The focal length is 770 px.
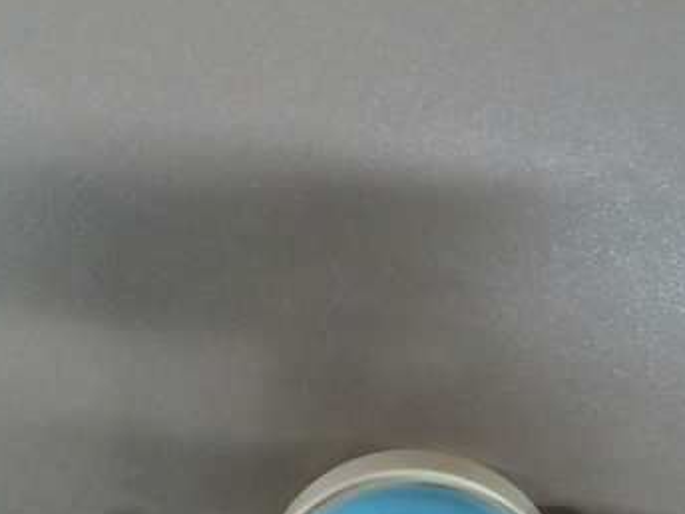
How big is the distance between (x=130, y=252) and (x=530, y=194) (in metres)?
0.080

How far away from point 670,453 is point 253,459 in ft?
0.270

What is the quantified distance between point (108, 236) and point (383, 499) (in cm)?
7.6

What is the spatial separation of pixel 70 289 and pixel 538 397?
0.316ft

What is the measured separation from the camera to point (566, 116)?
14.7 centimetres

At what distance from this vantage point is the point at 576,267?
14.7cm

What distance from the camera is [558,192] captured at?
0.483 ft

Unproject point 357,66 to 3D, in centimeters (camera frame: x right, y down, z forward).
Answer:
(0.3, -3.7, 15.2)

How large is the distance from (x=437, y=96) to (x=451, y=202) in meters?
0.021

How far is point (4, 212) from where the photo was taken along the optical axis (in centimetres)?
16.1

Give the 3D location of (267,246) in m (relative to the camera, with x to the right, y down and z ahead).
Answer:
(-0.015, -0.002, 0.155)

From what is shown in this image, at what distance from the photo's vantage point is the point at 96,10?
0.158 m

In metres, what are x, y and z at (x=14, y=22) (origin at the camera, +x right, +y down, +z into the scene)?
(-0.066, -0.047, 0.160)

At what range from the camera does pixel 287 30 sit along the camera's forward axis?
15.3cm

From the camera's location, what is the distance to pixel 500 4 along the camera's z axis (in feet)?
0.485

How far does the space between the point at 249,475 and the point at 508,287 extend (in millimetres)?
64

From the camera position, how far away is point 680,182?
0.473ft

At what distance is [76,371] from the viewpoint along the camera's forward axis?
160 mm
